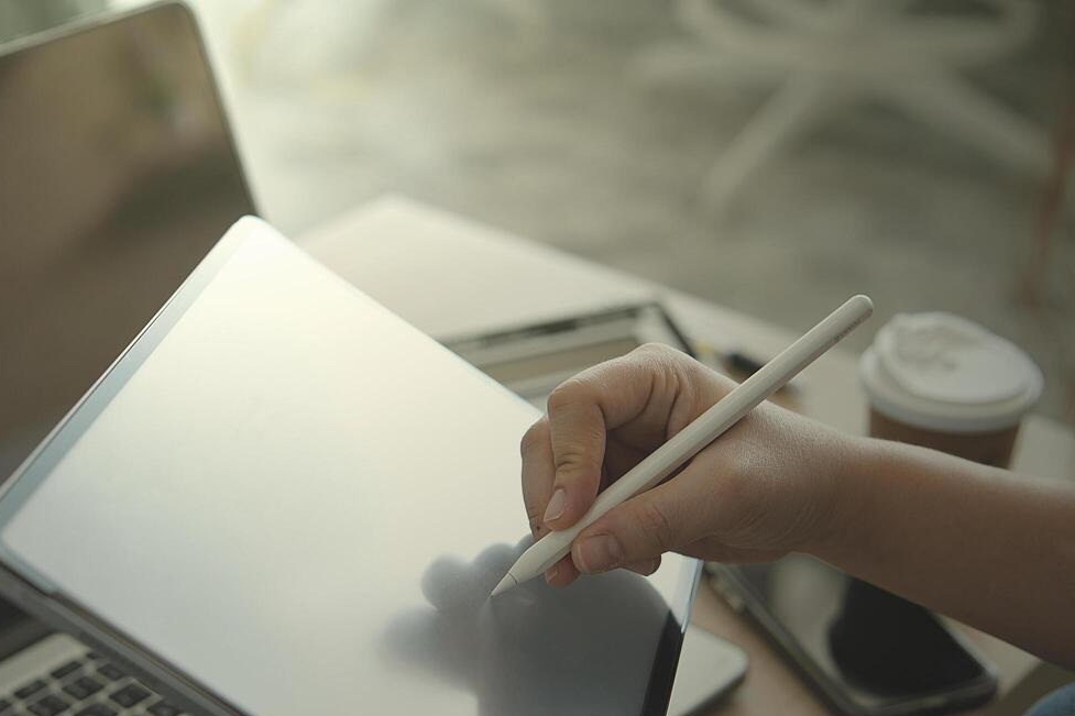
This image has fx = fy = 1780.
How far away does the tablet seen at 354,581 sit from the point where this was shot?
About 0.586 m
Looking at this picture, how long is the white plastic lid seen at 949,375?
About 0.083 m
